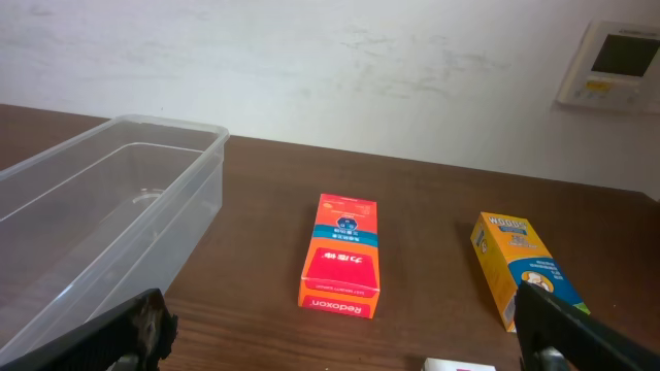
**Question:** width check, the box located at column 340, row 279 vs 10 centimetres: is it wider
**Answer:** No.

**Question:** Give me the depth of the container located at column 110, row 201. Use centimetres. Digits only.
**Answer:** 39

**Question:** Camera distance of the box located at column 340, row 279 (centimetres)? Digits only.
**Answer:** 29

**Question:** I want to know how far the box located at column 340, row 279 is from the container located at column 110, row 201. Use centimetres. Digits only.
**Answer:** 29

